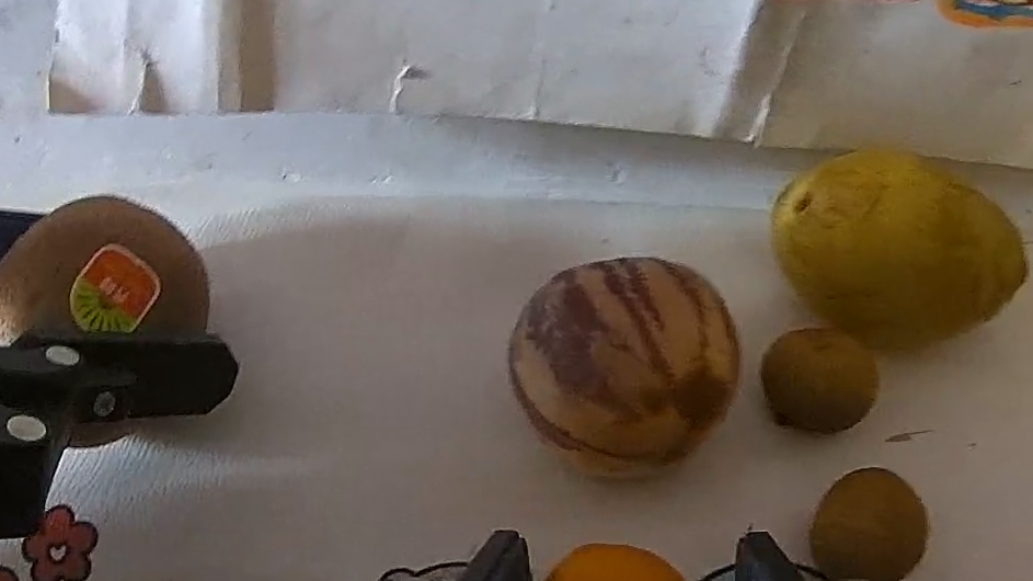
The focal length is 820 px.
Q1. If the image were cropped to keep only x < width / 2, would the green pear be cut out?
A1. yes

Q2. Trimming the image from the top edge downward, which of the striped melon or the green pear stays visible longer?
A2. the striped melon

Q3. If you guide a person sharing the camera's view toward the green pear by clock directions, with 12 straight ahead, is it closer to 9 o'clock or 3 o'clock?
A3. 3 o'clock

